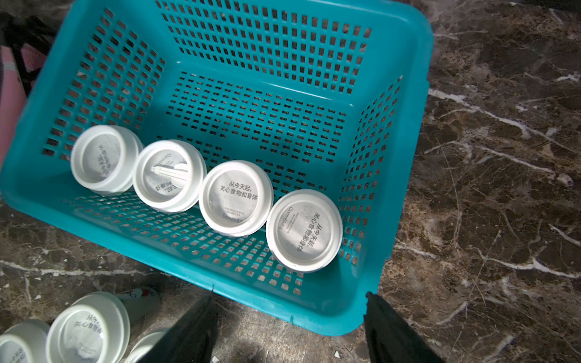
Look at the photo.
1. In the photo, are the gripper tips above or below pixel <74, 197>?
below
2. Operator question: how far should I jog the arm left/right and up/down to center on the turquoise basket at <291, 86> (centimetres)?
0.3 to the right and 7.7 up
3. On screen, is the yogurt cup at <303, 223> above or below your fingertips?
above
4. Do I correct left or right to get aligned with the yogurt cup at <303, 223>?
right
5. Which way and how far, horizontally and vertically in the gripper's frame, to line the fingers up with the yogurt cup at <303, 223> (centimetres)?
1.3 to the right and 2.4 down
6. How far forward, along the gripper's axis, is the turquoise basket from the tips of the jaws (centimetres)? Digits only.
24.5
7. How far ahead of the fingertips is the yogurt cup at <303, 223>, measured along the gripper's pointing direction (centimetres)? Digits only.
9.1
